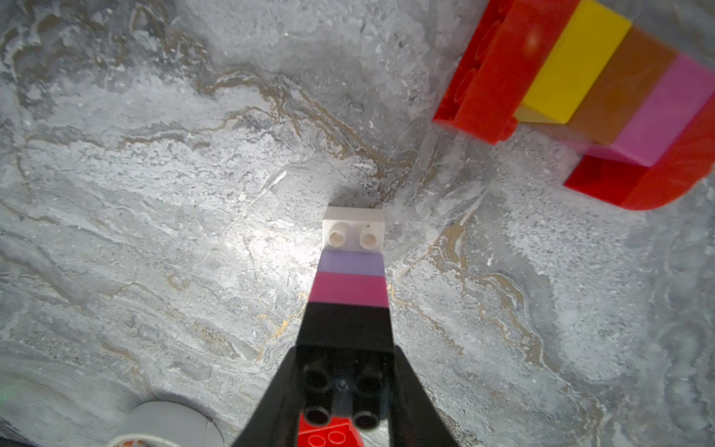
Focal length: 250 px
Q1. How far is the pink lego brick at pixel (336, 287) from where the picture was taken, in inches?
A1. 4.1 in or so.

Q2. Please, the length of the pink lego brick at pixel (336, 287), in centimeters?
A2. Maybe 3.1 cm.

